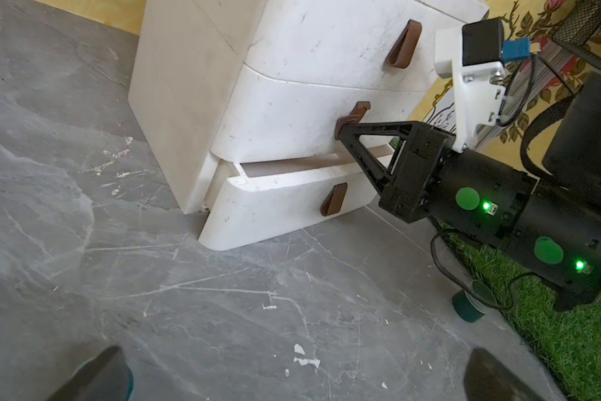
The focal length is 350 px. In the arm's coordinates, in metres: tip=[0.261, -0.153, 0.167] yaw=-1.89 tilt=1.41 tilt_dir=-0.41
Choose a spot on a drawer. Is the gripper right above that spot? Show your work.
Drawer: pixel (265, 200)
Where the gripper would land: below the image
Error right in the image ≈ 0.027 m
Error up in the image ≈ 0.174 m
Image right, in the arm's axes = (cos(yaw), sin(yaw)) = (cos(-1.89), sin(-1.89)) = (-0.314, -0.949)
Image up, in the arm's axes = (-sin(yaw), cos(yaw)) = (0.949, -0.314)
Move = error right × image right + error up × image up = 0.027 × (-0.314, -0.949) + 0.174 × (0.949, -0.314) = (0.157, -0.080) m
Goal = tip + move = (0.261, -0.153) + (0.157, -0.080) = (0.418, -0.233) m
Distance to move = √(0.157² + (-0.080)²) = 0.176 m
Lined up (within 0.02 m)? 0.176 ≥ 0.02, so no
